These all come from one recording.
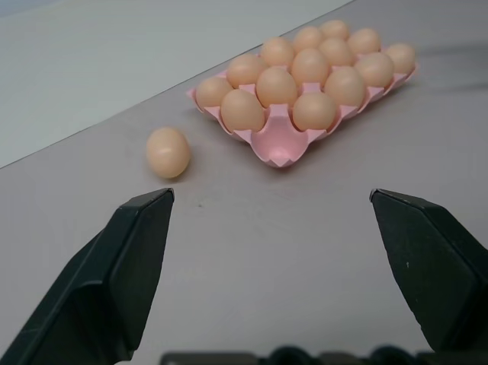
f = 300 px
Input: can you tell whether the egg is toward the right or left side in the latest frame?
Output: Left.
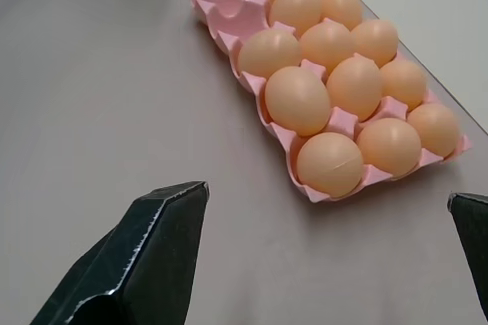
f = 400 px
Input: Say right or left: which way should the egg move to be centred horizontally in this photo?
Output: Left.
